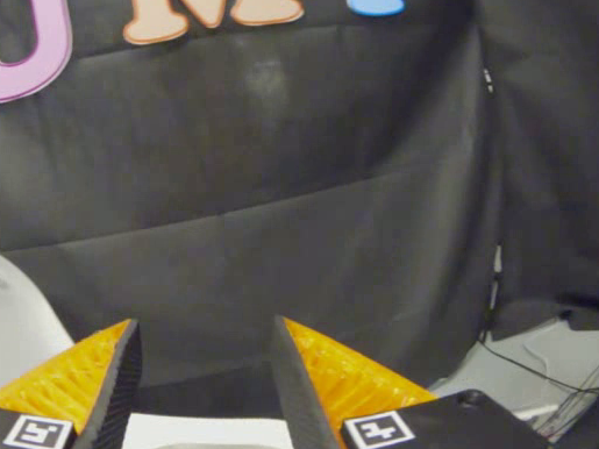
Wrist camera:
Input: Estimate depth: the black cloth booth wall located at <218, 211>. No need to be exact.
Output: 68cm
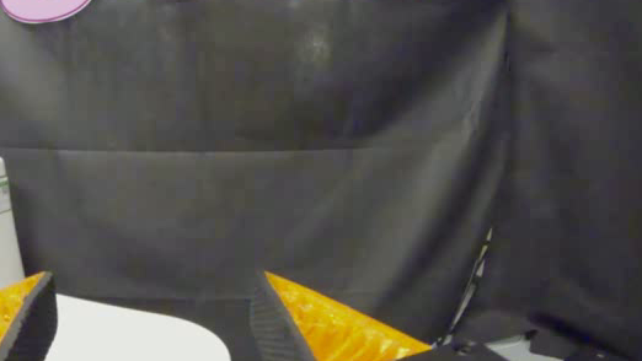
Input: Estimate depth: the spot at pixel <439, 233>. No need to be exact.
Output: 95cm
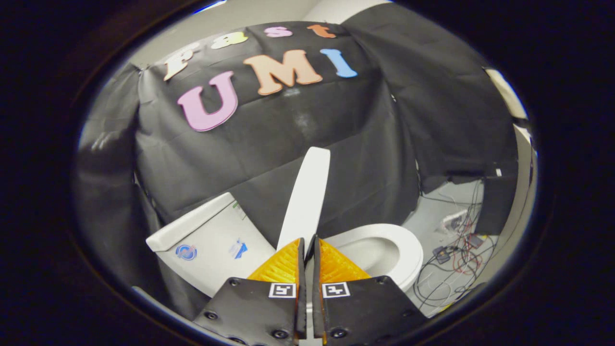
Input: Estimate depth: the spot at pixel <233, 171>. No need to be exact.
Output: 63cm
